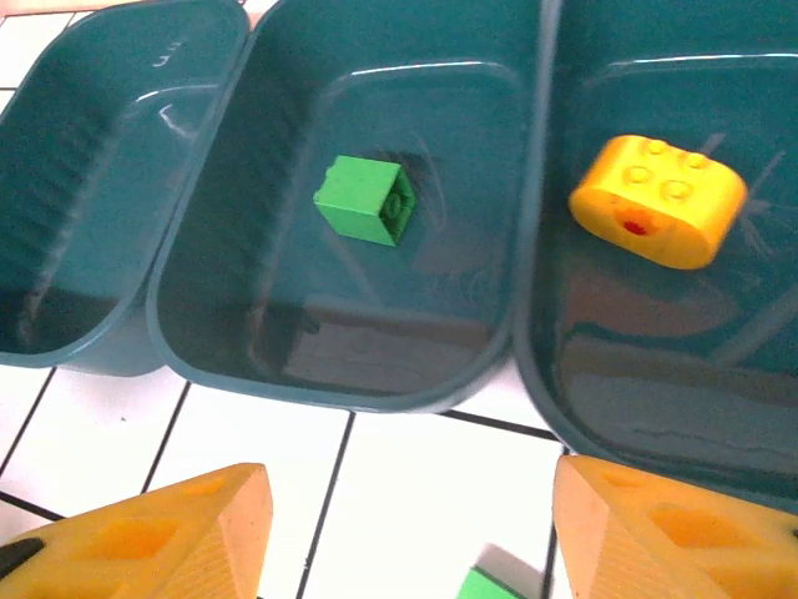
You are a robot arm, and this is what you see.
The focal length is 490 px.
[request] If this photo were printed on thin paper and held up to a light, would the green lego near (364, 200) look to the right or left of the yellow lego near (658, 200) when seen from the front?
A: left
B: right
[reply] A
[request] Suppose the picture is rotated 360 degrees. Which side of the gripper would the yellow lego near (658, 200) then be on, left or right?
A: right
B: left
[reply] A
